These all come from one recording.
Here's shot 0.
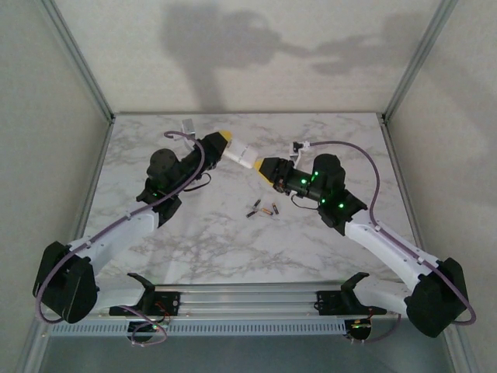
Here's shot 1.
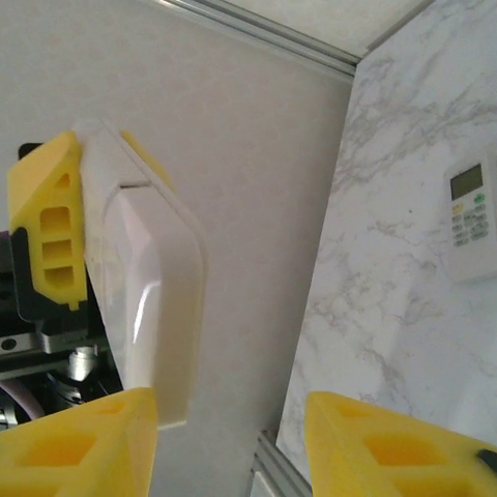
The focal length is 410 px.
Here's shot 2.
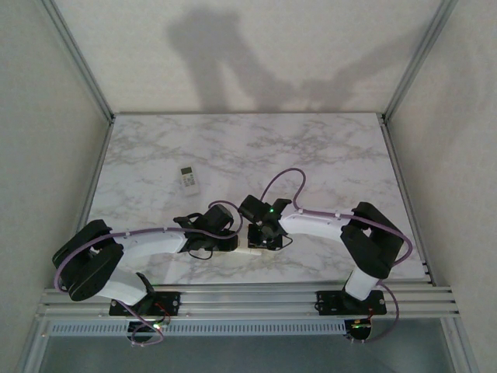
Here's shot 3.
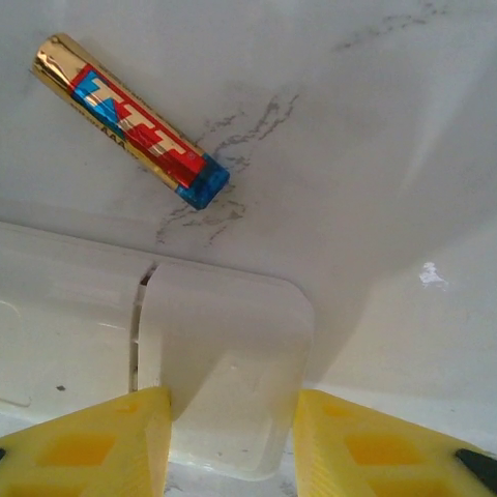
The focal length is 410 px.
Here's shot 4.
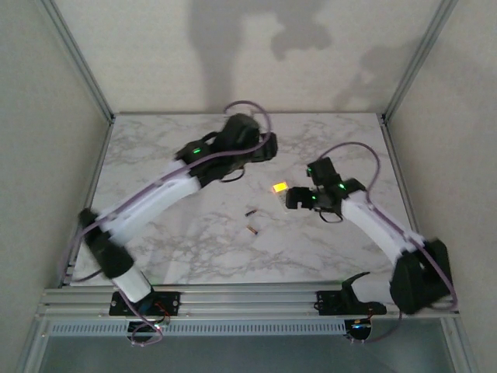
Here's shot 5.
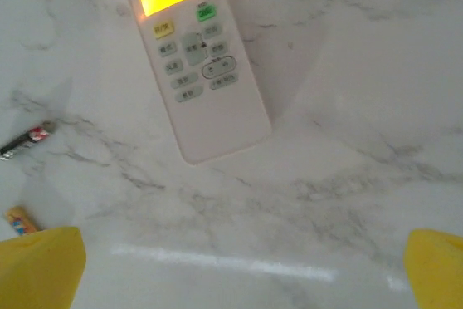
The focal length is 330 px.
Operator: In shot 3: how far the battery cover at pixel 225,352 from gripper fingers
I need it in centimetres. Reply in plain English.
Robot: 1.6 centimetres in a straight line.
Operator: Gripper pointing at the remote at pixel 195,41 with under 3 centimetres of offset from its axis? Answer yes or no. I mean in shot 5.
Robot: No.
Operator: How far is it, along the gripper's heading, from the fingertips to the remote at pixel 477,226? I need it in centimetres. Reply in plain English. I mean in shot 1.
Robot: Roughly 29.4 centimetres.
